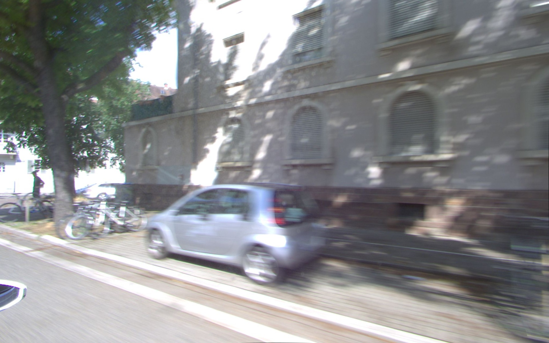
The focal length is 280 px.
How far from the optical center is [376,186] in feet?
25.6

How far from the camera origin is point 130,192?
1383cm

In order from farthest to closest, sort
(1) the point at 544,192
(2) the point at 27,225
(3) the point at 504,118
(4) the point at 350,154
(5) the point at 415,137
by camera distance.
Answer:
(2) the point at 27,225, (4) the point at 350,154, (5) the point at 415,137, (3) the point at 504,118, (1) the point at 544,192

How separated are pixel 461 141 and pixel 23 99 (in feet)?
45.7

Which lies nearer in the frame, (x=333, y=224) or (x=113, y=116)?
(x=333, y=224)

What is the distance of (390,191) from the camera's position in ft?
24.8

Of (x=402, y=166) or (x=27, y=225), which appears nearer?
(x=402, y=166)

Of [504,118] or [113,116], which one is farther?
[113,116]

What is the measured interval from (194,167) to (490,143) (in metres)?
9.74

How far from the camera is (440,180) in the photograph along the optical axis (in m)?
7.02

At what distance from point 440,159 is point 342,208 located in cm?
280

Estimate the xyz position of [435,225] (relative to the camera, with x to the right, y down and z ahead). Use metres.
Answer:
(4.00, 1.17, 6.98)

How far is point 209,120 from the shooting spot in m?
11.3

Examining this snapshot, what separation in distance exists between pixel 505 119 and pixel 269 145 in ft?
20.9

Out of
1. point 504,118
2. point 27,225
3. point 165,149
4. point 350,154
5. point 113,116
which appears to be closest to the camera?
point 504,118

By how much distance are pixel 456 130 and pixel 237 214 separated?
5.79 meters

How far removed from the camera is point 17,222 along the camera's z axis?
964cm

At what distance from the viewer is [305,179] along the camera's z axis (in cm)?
902

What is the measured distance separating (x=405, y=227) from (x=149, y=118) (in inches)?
468

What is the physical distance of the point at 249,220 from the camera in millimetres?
4297

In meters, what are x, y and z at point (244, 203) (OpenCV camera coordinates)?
(-0.54, 0.46, 5.04)

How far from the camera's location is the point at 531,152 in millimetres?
6039

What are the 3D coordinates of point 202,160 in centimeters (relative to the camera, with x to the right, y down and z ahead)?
(-298, -65, 1150)
